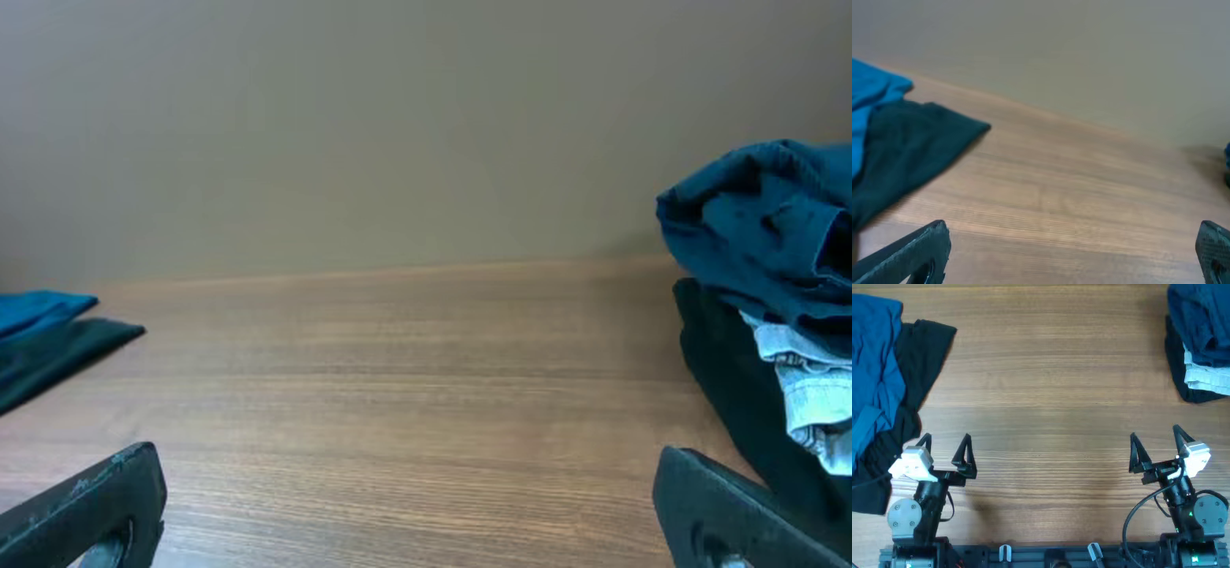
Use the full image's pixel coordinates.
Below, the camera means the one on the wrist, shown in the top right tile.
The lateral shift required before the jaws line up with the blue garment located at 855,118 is 11.0 in left.
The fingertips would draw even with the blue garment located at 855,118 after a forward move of 9.1 in.
